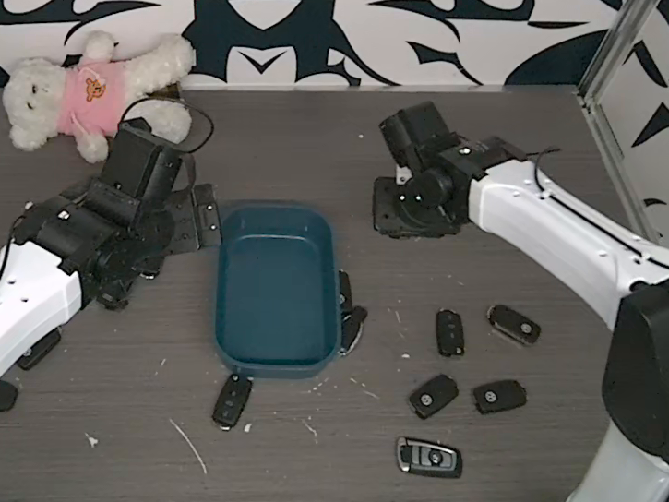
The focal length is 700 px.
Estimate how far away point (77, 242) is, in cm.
54.5
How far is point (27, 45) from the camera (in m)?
1.187
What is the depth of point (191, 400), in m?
0.886
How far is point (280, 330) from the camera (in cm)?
93.1
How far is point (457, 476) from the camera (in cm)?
82.1
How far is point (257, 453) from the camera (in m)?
0.855
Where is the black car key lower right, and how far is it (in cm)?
(487, 397), 87.4 cm
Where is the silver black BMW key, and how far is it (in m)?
(414, 455), 0.830 m
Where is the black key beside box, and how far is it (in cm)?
(352, 316), 95.0 cm
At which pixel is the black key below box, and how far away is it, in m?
(235, 391), 0.879 m
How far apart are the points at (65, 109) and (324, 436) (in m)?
0.614
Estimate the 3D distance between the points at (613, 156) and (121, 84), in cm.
84.4
